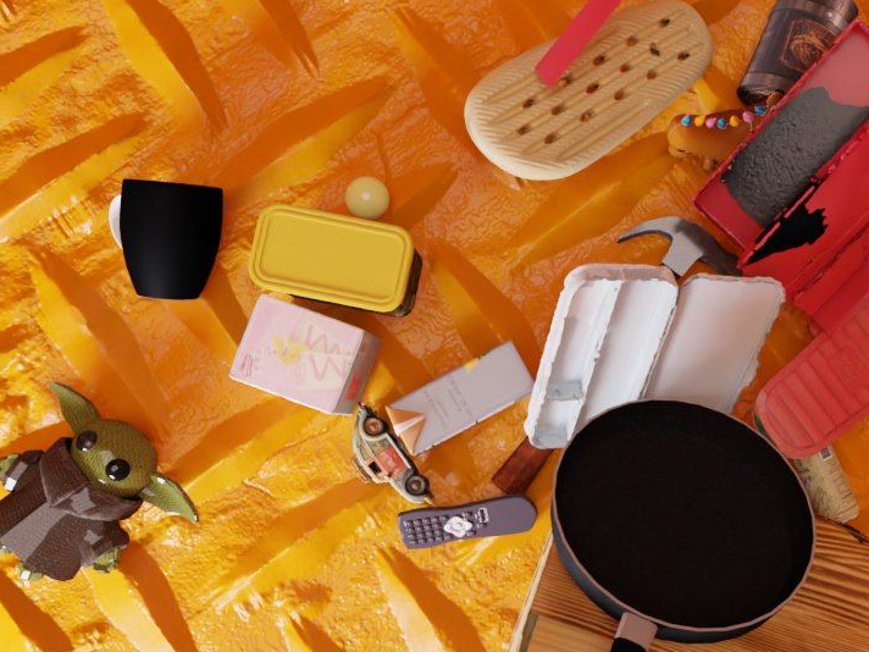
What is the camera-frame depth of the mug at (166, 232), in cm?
99.6
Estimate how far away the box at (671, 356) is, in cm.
93.9
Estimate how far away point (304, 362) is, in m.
0.940
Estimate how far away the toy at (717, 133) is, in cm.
100.0
